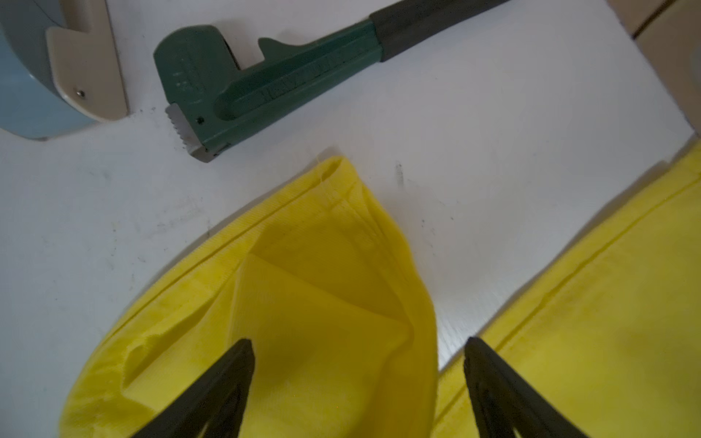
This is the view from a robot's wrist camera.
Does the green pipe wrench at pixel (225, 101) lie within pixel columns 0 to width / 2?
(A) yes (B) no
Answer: (A)
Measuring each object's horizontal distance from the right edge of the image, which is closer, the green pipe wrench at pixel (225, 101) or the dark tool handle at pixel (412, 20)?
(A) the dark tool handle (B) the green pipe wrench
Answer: (A)
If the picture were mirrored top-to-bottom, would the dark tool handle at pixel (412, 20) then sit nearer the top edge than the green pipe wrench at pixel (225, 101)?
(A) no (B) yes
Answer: (A)
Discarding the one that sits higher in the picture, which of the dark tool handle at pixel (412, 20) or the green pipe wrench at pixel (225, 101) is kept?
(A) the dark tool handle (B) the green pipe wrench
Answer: (B)
